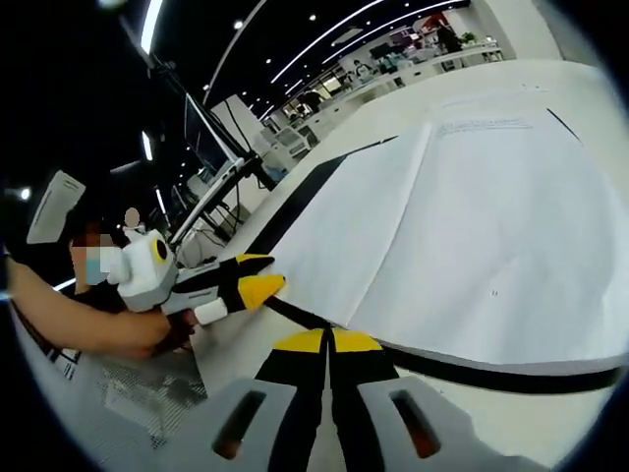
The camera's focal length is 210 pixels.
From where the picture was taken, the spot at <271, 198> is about 534 mm away.
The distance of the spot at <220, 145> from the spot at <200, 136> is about 133 mm.
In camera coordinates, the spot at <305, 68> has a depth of 4226 mm.
